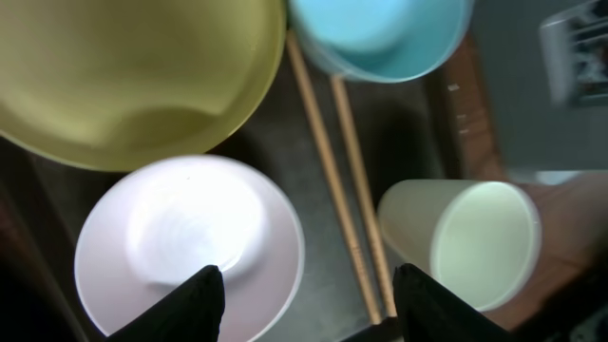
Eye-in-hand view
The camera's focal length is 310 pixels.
on the wrist cam picture how far up or down is the yellow plate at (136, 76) from where the fingers aim
I need it in centimeters. Reply in plain English. A correction of 4 centimeters up.
Along the tool's pointing axis, how far past the tip is the yellow plate (centimeters)? Reply in plain English. Something like 13 centimeters.
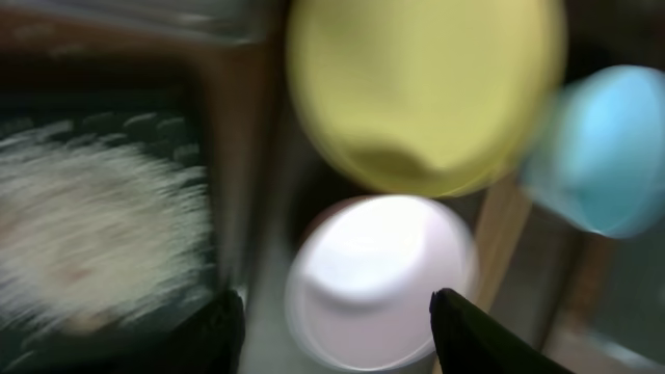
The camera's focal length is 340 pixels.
on the wrist cam picture how far up or down is the yellow plate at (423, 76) from where the fingers aim
I need it in centimeters. Reply in plain English. A correction of 4 centimeters up.
Along the tool's pointing axis, how far past the tip is the yellow plate (centimeters)? Reply in plain English. Something like 18 centimeters.
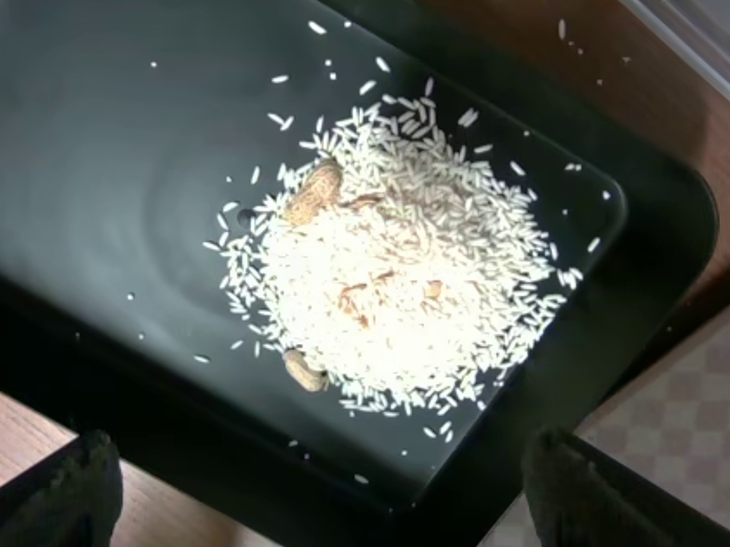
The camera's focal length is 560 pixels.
Along the tool's pointing axis, how far past the tip is the shallow black tray at (45, 353) (centimeters)? Reply in plain English. Something like 12 centimeters.
